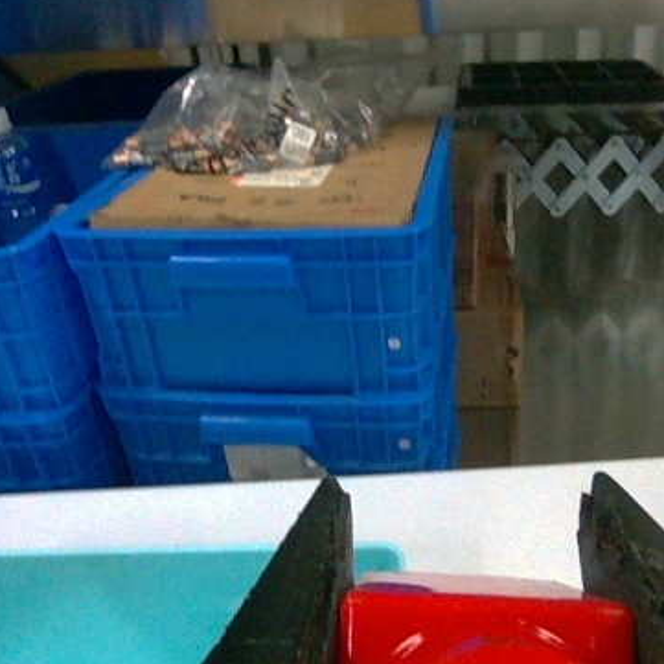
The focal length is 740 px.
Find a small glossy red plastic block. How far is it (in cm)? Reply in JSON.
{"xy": [446, 657], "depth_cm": 7.0}
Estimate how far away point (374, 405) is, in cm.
65.2
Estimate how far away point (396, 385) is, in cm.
64.9
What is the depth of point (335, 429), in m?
0.670
